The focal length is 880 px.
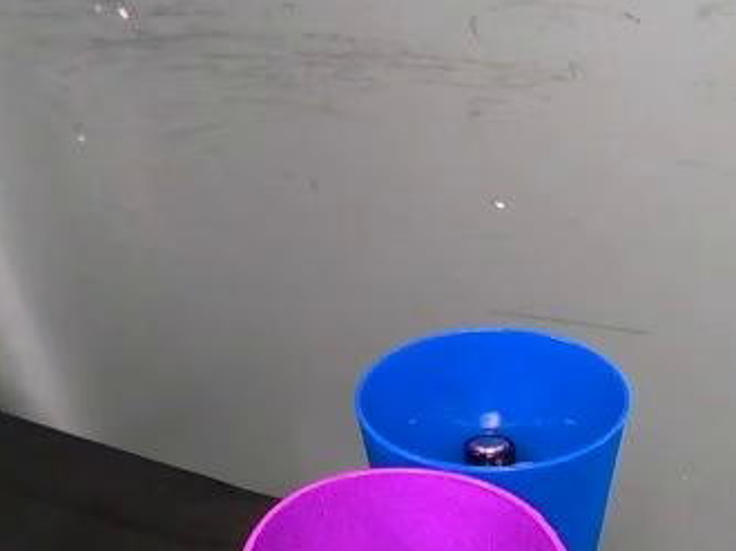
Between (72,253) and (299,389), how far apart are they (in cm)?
27.9

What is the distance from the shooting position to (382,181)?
678 mm

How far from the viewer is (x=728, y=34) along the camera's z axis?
0.523 metres

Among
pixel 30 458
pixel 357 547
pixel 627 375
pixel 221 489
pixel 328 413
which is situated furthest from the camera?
pixel 328 413

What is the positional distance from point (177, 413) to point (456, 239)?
42.5 centimetres

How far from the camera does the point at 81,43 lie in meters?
0.755

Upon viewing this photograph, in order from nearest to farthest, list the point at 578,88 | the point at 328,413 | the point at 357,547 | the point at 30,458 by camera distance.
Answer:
the point at 357,547, the point at 30,458, the point at 578,88, the point at 328,413

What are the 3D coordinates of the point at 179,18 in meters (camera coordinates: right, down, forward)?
(-0.150, -0.203, 0.697)

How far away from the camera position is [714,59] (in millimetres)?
532

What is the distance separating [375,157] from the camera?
671 mm

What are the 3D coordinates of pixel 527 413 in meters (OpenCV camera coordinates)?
(0.044, 0.039, 0.246)

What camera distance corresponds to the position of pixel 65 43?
2.503 feet

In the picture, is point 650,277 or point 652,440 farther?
point 652,440

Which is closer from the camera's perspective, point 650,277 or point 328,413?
point 650,277

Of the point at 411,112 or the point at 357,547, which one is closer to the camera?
the point at 357,547

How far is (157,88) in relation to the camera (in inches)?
29.08

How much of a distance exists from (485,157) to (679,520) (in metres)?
0.332

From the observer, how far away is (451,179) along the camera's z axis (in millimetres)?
650

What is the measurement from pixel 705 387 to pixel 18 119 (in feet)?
2.139

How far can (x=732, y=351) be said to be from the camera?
0.611 metres

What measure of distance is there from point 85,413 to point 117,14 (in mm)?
509

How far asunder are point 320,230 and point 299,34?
0.160m

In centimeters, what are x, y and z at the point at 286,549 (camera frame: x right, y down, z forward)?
(-1.3, 4.3, 13.5)
